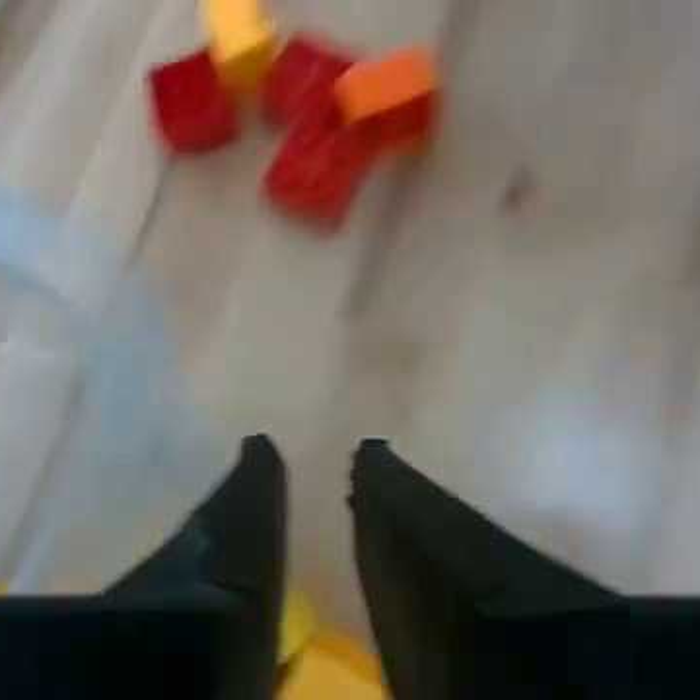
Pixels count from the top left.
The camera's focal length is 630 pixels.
What's the orange cube @ (387, 86)'s width? Around 3.4 cm
What's the minimum gripper opening that fits around the block @ (193, 104)? Around 3.2 cm
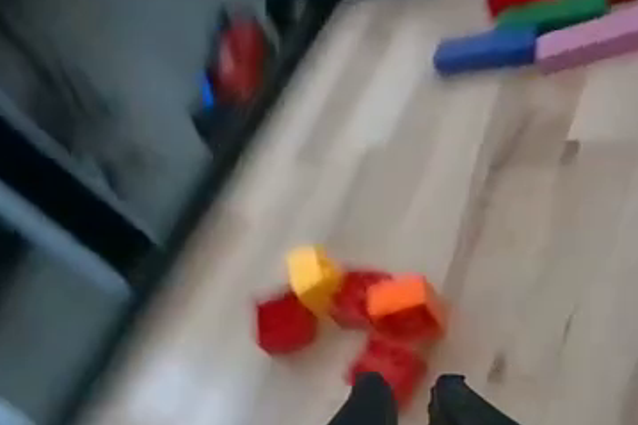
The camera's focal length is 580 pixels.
What's the yellow cube @ (313, 272)'s width? Around 2.9 cm
What's the minimum gripper opening that fits around the red block @ (287, 320)? Around 3.5 cm
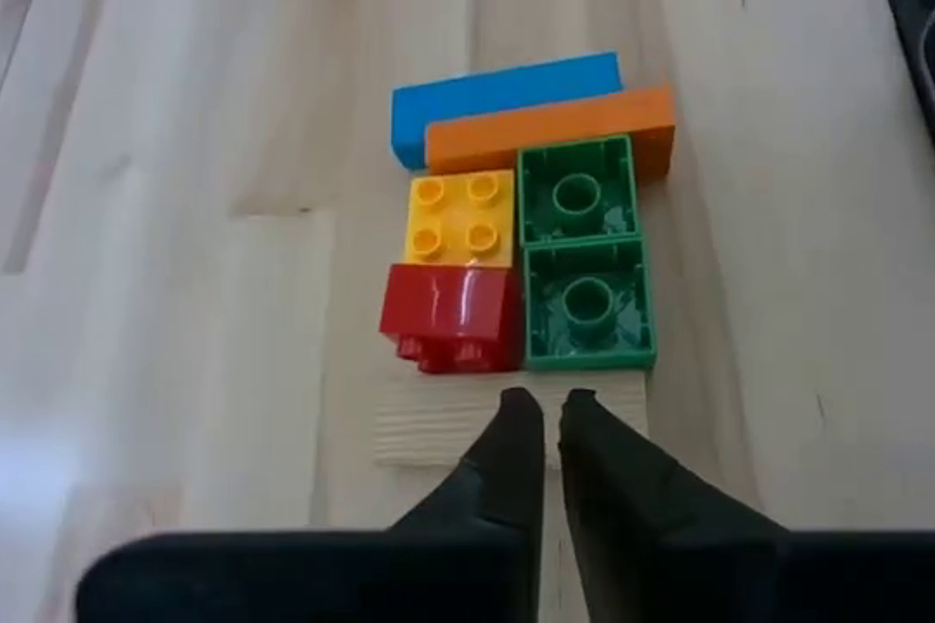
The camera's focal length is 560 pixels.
What's the small red block's width? Around 3.7 cm
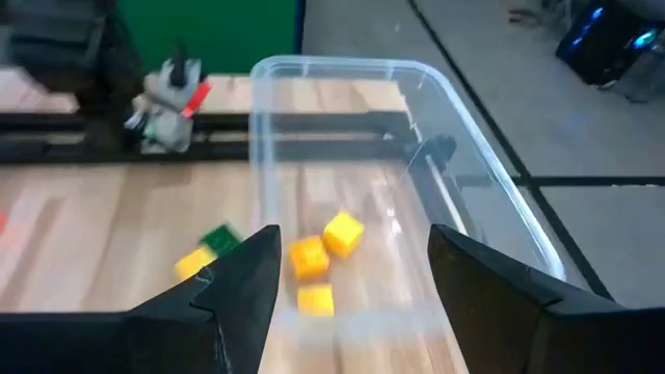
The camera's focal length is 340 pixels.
What's the plain yellow cube block @ (310, 261)'s width? Around 3.5 cm
